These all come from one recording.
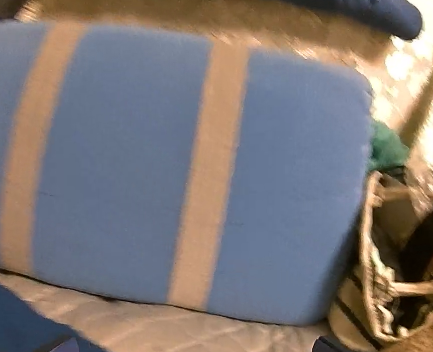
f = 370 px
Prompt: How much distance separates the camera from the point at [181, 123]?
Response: Looks like 409 mm.

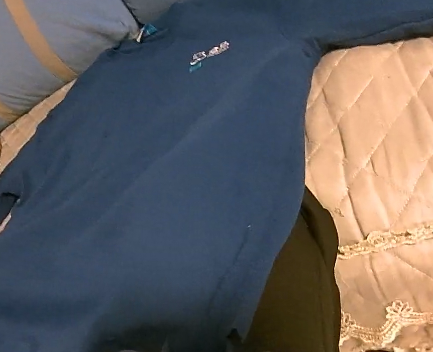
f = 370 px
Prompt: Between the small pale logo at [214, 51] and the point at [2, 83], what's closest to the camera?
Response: The small pale logo at [214, 51] is in front.

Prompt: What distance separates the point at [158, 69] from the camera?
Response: 562 mm, roughly.

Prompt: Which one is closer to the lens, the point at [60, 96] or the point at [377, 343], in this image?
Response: the point at [377, 343]

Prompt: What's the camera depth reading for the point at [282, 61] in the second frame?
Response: It's about 370 mm away.

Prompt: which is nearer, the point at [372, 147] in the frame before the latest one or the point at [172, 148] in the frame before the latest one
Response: The point at [172, 148] in the frame before the latest one is nearer the lens.

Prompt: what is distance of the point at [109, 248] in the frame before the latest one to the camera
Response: 407 mm.

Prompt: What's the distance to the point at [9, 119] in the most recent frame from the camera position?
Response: Maybe 841 mm.

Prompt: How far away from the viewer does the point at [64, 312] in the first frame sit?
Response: Its depth is about 383 mm.

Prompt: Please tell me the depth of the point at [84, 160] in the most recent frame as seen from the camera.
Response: The point at [84, 160] in the most recent frame sits about 502 mm away.

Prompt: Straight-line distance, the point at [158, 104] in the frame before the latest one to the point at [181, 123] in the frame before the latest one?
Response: Close to 33 mm.

